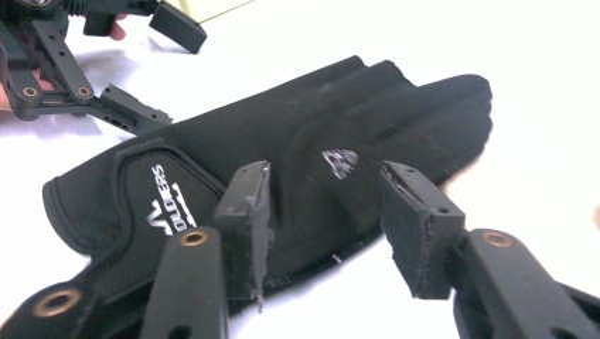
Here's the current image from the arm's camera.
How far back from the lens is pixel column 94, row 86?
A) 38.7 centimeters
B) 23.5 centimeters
B

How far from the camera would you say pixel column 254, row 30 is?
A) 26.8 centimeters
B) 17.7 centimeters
A

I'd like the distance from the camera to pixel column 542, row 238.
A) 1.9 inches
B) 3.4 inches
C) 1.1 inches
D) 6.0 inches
D

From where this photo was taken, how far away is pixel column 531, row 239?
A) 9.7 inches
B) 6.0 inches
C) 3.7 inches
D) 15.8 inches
B

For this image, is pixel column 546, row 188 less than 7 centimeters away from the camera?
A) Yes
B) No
B

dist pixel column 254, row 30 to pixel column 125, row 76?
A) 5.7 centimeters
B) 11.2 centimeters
B

